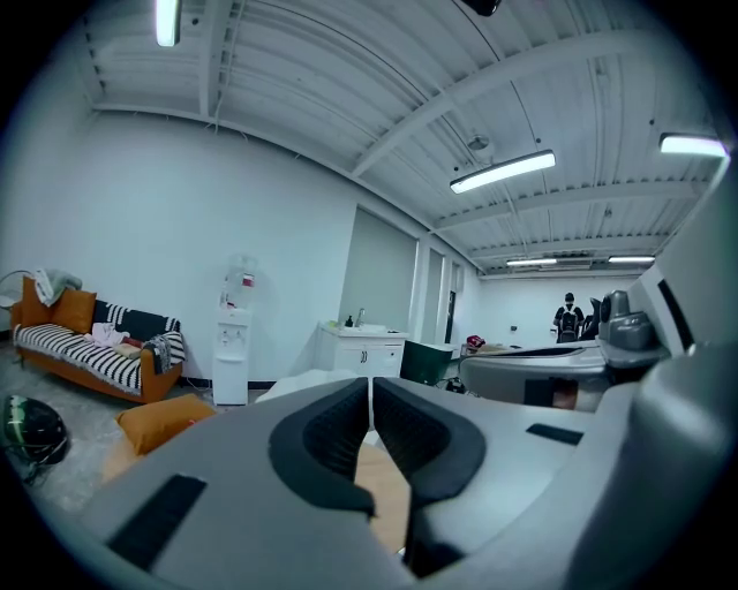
* **camera-to-pixel (257, 212) distance:** 1.50 m
* **pixel (367, 363) range from camera:** 1.77 m
* **pixel (391, 201) depth:** 2.43 m
* **distance pixel (367, 363) to pixel (339, 312):** 0.73 m
* **pixel (339, 312) depth value:** 2.16 m
* **pixel (307, 255) distance to camera:** 1.85 m
* **pixel (428, 333) camera depth:** 3.44 m
